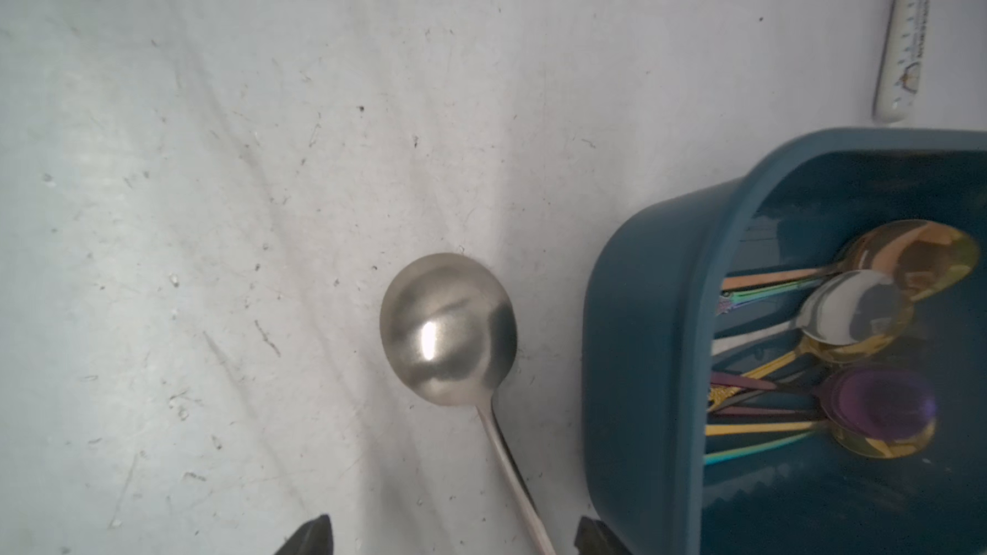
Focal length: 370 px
> Would pulling the storage box seen at (x=644, y=355) to the left bring it closer to the centre of the photo?
yes
> Where would you grab the storage box seen at (x=644, y=355), its left or right side, to pull it in toward the middle of the image?
left
